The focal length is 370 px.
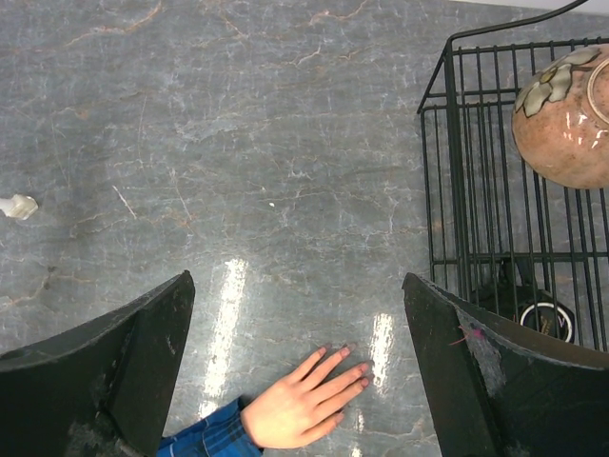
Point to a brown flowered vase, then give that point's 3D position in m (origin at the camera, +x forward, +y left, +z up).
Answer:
[566, 114], at (0.312, -0.224, 0.097)

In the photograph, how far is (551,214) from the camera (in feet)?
1.59

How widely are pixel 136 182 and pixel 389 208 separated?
0.38m

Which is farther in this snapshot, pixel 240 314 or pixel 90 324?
pixel 240 314

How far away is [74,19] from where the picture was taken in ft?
2.05

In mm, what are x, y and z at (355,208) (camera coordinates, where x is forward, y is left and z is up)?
(522, -74, 30)

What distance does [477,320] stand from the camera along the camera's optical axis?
9.4 centimetres

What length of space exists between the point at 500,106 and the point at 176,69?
19.01 inches

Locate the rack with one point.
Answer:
(457, 190)

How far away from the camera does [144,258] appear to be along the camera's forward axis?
21.83 inches

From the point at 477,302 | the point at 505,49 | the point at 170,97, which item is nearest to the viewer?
the point at 505,49

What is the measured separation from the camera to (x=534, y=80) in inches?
13.75

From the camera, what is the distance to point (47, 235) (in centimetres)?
58.1

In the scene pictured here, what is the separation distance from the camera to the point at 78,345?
8.0 cm

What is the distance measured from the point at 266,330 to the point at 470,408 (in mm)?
446

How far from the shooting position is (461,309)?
10.2cm

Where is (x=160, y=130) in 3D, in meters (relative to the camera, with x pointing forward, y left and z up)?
(0.578, 0.222, 0.153)

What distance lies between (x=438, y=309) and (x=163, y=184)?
527 millimetres

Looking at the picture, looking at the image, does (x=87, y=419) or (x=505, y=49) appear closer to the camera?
(x=87, y=419)
